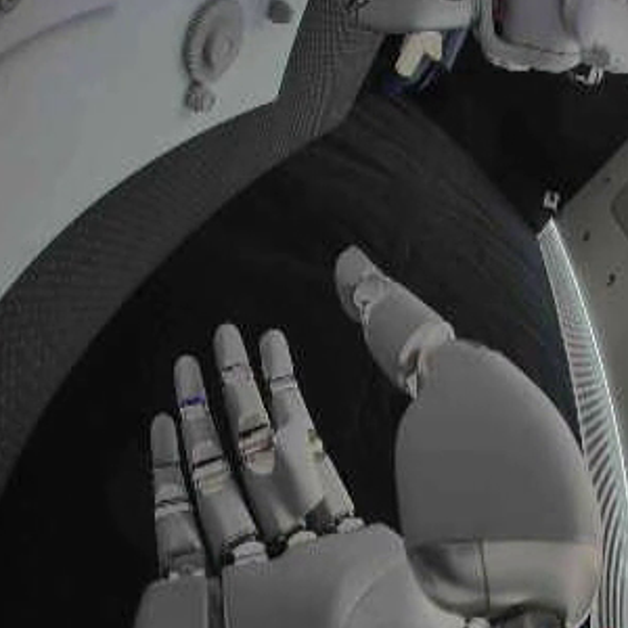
The spot at pixel (151,158) has a depth from the camera of 22 cm.
Measured from the camera, the spot at pixel (149,174) is 24 cm away.
Looking through the camera, the spot at pixel (547,91) is about 178 cm away.
The distance from the camera to the spot at pixel (304,135) is 55 cm.
From where the picture was taken, the spot at pixel (151,160) is about 22 cm away.
